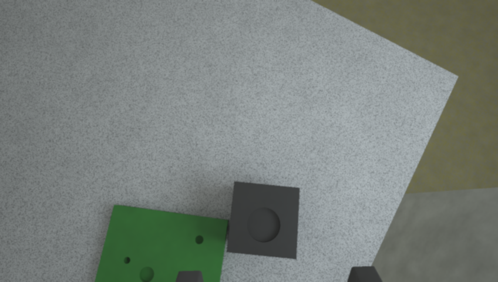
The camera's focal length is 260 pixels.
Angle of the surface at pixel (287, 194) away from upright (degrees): 90
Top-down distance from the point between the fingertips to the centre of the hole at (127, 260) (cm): 18.0
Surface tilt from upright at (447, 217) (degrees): 0
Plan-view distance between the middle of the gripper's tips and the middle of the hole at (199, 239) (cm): 7.9
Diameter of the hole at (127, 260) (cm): 0.9
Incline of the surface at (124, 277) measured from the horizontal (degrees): 0
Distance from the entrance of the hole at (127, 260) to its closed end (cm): 0.9
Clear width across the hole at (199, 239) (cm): 1.2
